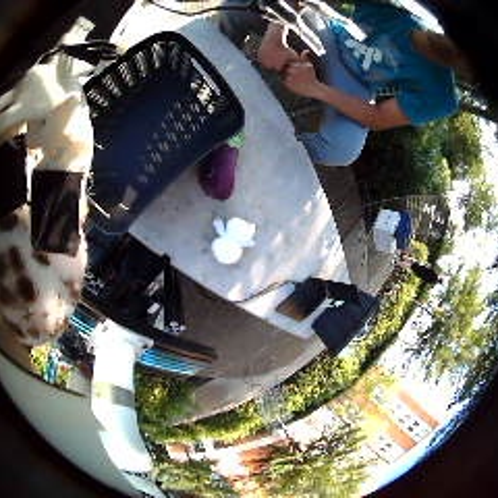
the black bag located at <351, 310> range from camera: 840 mm.
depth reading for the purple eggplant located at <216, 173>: 328 mm.
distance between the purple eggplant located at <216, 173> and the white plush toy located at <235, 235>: 174 mm.
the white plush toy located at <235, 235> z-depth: 425 mm.
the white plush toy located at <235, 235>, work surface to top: 77 mm.
